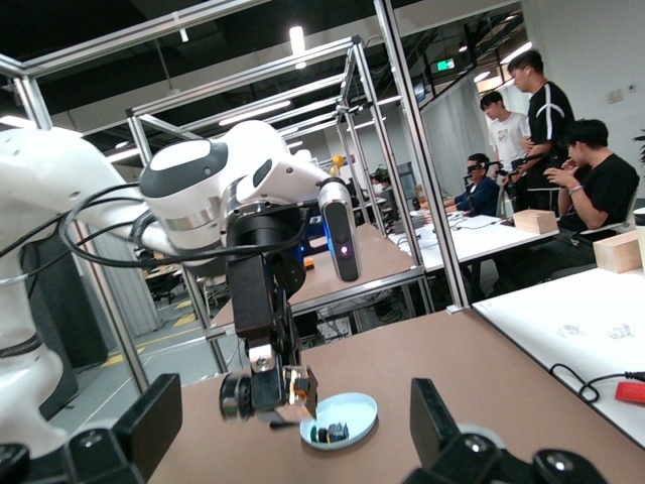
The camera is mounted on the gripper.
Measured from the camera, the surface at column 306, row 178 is 15.8 in away.
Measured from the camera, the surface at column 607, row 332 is 37.4 in away.
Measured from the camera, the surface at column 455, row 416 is 31.8 in away.
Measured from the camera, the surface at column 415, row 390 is 5.5 in away.
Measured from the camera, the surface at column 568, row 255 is 86.8 in away.
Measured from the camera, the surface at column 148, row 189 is 16.6 in away.
